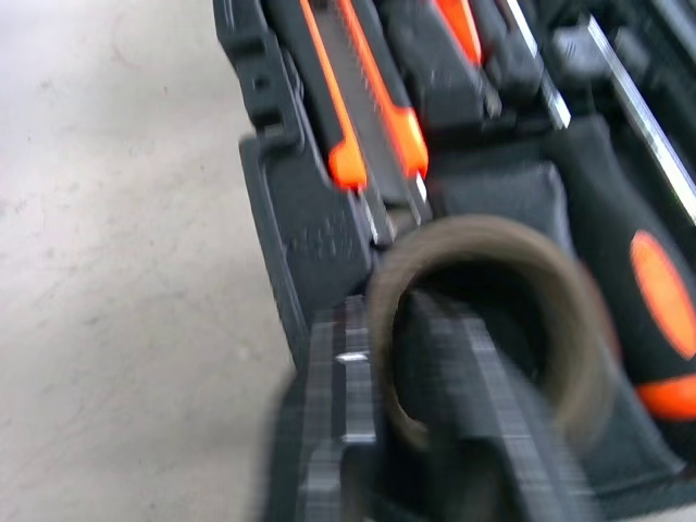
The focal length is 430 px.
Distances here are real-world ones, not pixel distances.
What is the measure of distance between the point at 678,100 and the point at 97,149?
18.1 centimetres

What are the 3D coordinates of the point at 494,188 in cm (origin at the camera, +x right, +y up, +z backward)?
(4.2, 2.0, -11.8)

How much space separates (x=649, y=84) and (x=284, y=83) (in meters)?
0.11

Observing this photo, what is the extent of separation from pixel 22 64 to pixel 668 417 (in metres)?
0.23

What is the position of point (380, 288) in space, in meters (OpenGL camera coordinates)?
(0.008, -0.006, -0.090)

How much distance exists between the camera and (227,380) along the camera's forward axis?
0.379 ft

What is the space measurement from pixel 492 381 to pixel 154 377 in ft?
0.30

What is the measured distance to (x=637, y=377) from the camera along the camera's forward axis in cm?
10.4

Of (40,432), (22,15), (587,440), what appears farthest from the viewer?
(22,15)

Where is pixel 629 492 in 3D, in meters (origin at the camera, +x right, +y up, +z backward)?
(0.059, -0.047, -0.088)

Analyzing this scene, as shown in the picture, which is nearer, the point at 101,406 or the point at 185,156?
the point at 101,406

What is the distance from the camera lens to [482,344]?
0.224ft

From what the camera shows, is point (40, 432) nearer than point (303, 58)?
Yes

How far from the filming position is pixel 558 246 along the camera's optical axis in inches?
4.29

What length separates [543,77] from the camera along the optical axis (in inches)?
5.07

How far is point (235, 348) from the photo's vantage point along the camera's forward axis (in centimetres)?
11.8

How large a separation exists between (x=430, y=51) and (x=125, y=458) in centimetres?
14.4

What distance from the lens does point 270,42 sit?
5.12 inches

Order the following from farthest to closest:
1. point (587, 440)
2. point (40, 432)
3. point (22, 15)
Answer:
point (22, 15) > point (40, 432) > point (587, 440)

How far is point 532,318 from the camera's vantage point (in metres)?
0.09

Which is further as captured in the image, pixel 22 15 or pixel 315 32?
pixel 22 15

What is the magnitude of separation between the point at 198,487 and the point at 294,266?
0.197ft

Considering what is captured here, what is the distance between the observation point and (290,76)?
12.8 centimetres
